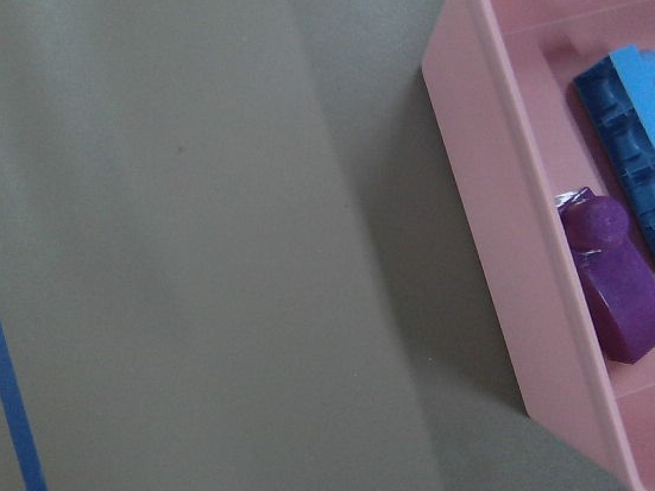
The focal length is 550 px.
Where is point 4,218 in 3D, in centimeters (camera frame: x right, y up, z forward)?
(-17.2, 1.5, 29.3)

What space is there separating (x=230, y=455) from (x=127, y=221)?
5.42 inches

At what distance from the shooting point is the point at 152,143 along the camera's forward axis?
0.306 metres

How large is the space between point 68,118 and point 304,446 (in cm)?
22.0

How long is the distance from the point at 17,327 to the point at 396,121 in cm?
23.5

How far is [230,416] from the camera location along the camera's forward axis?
29.4cm

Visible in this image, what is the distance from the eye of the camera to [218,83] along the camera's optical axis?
31.3 centimetres

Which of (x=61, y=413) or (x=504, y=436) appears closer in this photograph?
(x=61, y=413)

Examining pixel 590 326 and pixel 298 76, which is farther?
pixel 298 76

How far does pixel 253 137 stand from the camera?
0.311m

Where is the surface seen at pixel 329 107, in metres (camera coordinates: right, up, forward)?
(0.001, 0.078, 0.318)

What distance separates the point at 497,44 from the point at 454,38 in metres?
0.047

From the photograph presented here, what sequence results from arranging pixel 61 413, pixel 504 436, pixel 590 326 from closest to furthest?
pixel 590 326 < pixel 61 413 < pixel 504 436

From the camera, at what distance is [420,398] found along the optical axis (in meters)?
0.305

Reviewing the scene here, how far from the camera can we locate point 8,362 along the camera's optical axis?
0.286m

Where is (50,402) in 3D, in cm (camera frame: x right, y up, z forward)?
(-14.5, -8.2, 28.5)

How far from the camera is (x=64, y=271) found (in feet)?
0.963

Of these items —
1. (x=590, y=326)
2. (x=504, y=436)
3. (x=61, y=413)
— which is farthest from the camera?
(x=504, y=436)

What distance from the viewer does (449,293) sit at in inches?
12.32

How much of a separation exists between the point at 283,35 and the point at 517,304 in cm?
19.7

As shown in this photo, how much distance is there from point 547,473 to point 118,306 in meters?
0.255

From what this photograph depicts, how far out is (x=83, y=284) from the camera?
0.963ft
